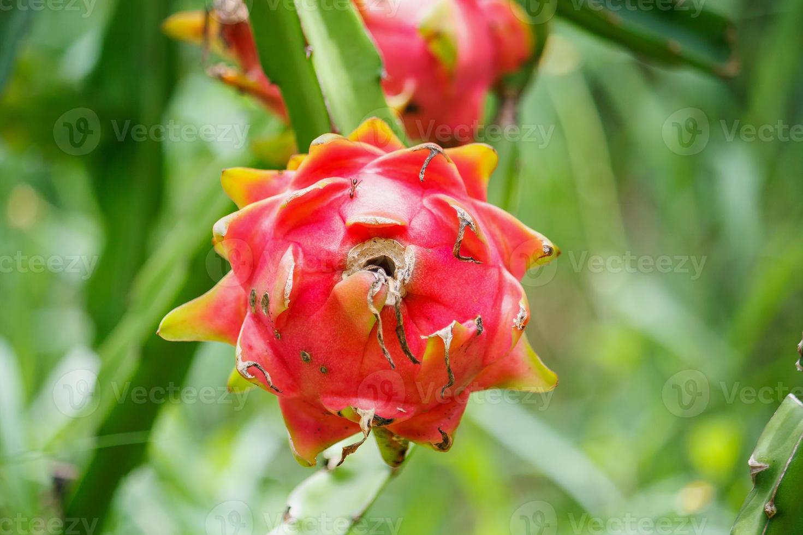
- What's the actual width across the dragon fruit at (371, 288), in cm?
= 9.7
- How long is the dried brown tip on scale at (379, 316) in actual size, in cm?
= 2.9
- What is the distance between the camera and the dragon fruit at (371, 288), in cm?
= 31.1
